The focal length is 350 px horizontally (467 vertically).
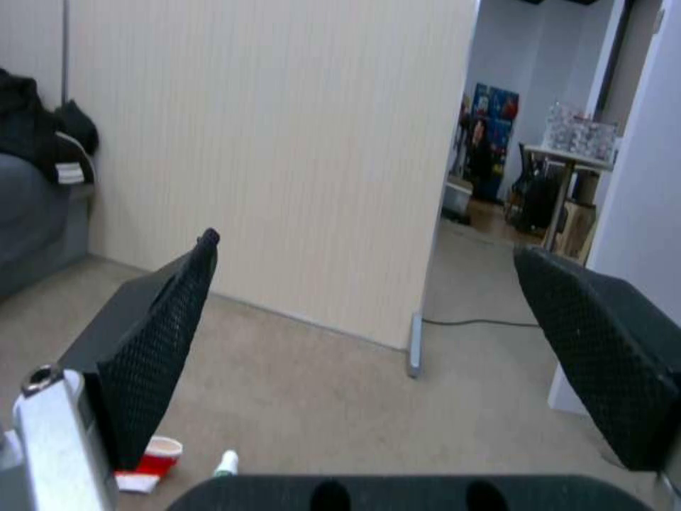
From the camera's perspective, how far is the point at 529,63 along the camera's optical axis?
5.137m

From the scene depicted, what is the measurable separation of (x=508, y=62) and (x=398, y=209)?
5002 mm

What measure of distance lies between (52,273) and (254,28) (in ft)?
2.868

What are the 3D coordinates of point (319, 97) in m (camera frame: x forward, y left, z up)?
(1.111, 0.073, 0.379)

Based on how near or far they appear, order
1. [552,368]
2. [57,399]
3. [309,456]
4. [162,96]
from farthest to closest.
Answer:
1. [552,368]
2. [162,96]
3. [309,456]
4. [57,399]

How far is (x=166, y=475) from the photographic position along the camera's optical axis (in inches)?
24.61

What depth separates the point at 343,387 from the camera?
97.0 centimetres

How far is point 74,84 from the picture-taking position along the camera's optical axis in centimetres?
115.8

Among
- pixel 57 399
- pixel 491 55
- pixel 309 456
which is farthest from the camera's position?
pixel 491 55

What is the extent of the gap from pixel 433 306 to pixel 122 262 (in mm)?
1299

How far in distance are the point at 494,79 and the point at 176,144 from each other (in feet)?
16.951

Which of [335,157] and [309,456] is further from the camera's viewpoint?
[335,157]

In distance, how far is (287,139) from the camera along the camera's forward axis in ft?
3.739

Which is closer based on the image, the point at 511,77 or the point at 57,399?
the point at 57,399

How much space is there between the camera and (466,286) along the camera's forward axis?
2013mm

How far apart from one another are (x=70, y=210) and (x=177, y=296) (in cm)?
134.5

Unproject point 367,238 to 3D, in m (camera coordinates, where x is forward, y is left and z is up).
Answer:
(1.173, -0.086, 0.044)

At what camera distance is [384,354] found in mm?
1175

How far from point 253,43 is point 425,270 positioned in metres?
0.786

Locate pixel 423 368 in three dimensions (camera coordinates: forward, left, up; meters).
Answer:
(1.149, -0.269, -0.280)

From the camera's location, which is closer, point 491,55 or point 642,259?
point 642,259

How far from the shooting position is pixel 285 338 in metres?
1.119

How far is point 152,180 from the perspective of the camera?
1.198 meters
